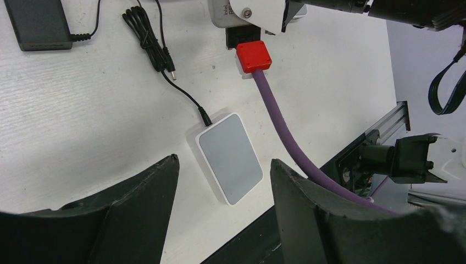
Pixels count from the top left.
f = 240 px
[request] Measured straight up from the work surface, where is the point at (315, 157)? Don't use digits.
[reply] Zero millimetres.
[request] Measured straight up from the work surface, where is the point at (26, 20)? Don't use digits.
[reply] Twenty-four millimetres.
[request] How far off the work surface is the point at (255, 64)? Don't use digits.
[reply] One hundred forty-seven millimetres.
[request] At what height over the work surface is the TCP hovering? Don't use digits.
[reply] One hundred thirty-two millimetres.
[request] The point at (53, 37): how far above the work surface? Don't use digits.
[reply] Twenty-five millimetres.
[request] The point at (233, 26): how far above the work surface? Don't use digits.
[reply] One hundred thirty-nine millimetres.
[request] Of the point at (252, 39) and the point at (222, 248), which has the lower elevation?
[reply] The point at (222, 248).
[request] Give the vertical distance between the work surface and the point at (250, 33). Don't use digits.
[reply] One hundred forty-one millimetres.
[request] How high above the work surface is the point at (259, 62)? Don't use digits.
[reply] One hundred forty-seven millimetres.
